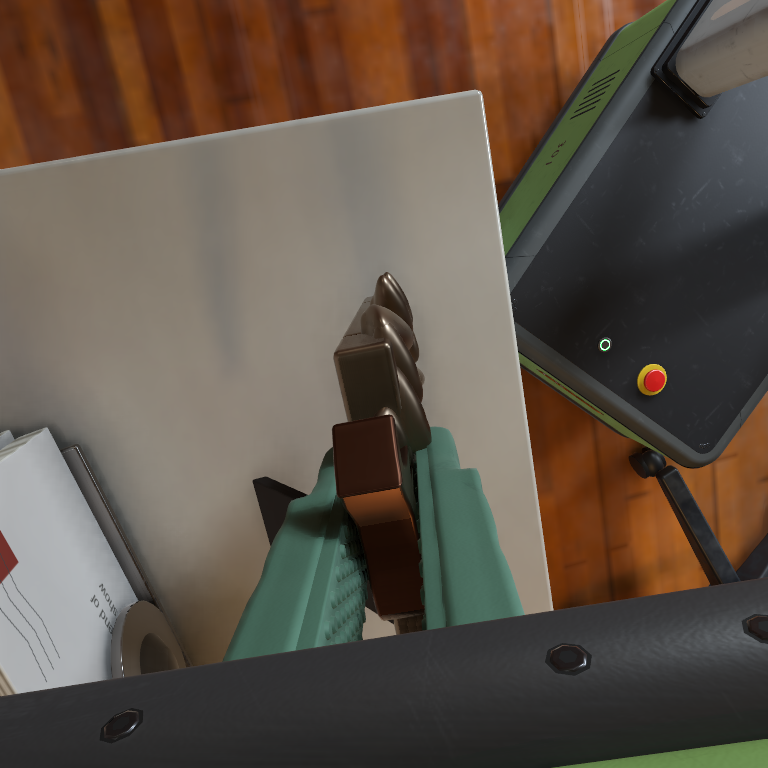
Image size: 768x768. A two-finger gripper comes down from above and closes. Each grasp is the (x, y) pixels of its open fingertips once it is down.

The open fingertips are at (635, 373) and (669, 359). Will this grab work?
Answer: No

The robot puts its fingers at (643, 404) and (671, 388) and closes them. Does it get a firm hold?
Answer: No

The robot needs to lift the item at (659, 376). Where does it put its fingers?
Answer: [[644, 397], [658, 362]]

